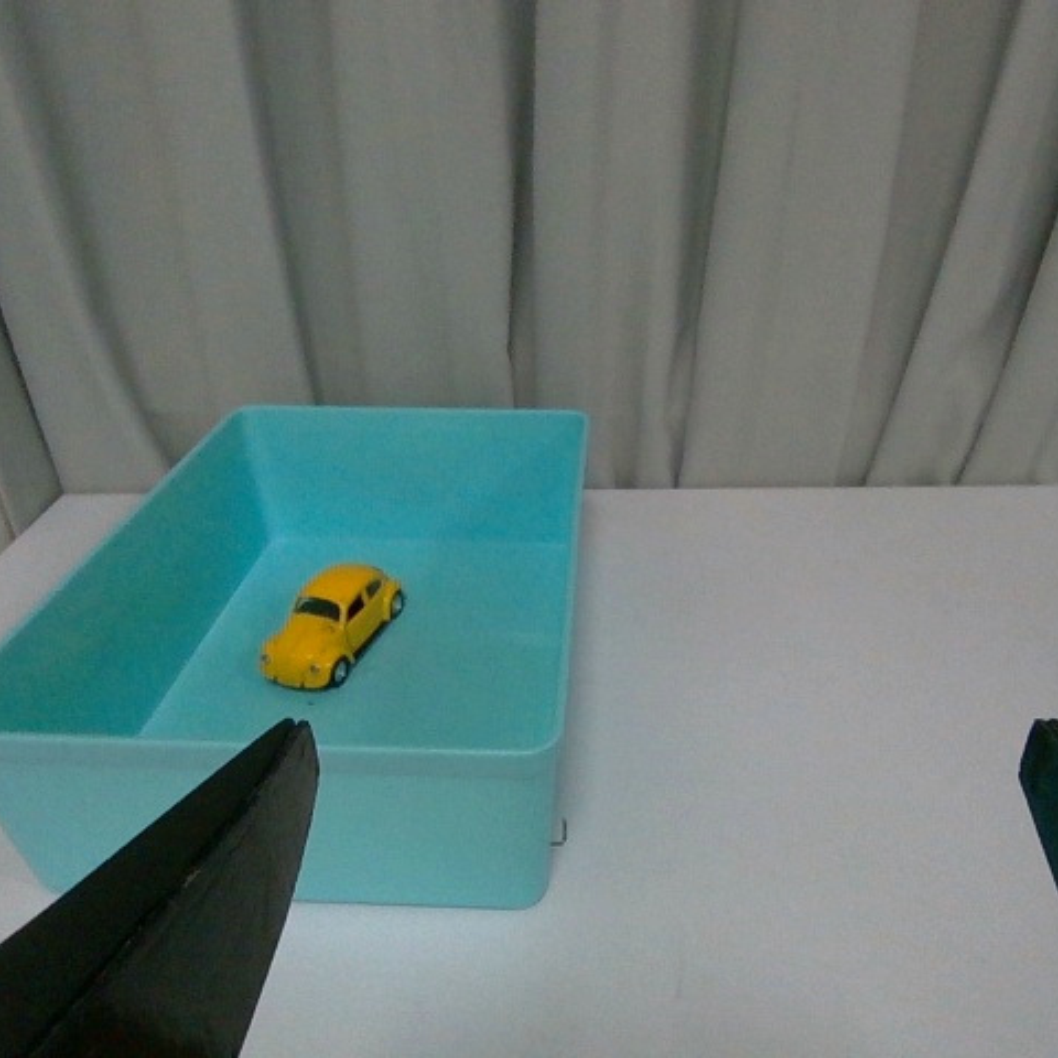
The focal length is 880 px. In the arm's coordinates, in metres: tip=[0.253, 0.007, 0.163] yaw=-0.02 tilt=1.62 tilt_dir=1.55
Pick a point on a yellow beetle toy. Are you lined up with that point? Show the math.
Yellow beetle toy: at (331, 624)
Going straight down, the gripper lands: below the image
Error right in the image ≈ -0.135 m
Error up in the image ≈ 0.315 m
Image right, in the arm's axes = (cos(yaw), sin(yaw)) = (cos(-0.02), sin(-0.02)) = (1.000, -0.020)
Image up, in the arm's axes = (-sin(yaw), cos(yaw)) = (0.020, 1.000)
Move = error right × image right + error up × image up = -0.135 × (1.000, -0.020) + 0.315 × (0.020, 1.000) = (-0.129, 0.318) m
Goal = tip + move = (0.253, 0.007) + (-0.129, 0.318) = (0.124, 0.325) m
Length of the move = √((-0.129)² + 0.318²) = 0.343 m
Lined up (within 0.02 m)? 0.343 ≥ 0.02, so no
